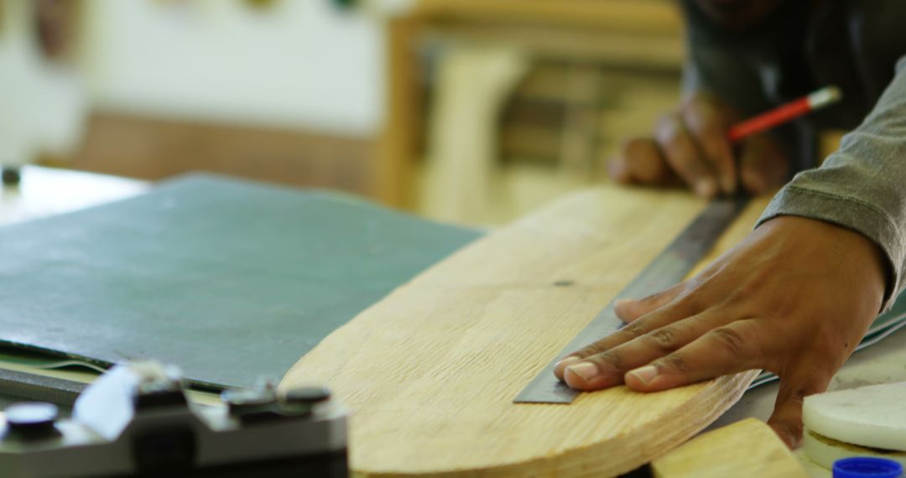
Question: Along the viewing direction, how far away is the metal ruler at 640,288? Answer in centimetres.
Answer: 96.4

Question: So how far away from us is the red pencil at 785,113 in this picture? Answer in centimetres.
Answer: 122.1

